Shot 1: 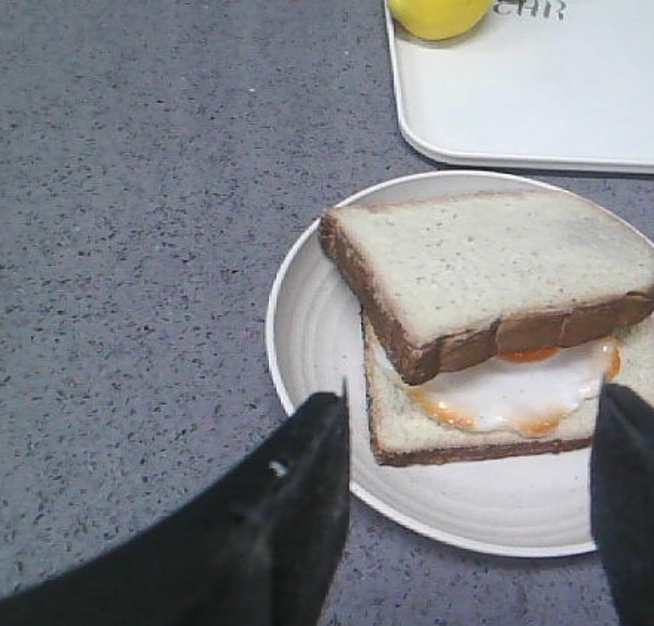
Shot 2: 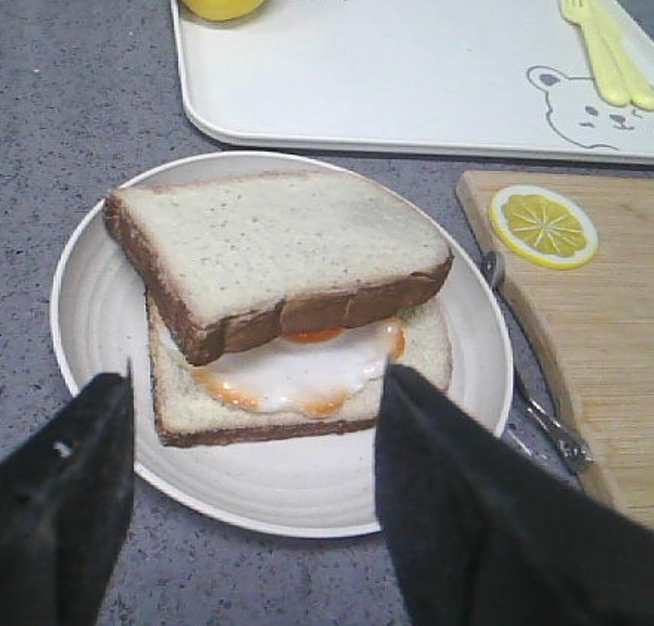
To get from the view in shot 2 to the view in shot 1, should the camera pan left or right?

left

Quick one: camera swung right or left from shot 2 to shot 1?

left

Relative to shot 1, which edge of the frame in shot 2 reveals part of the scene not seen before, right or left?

right

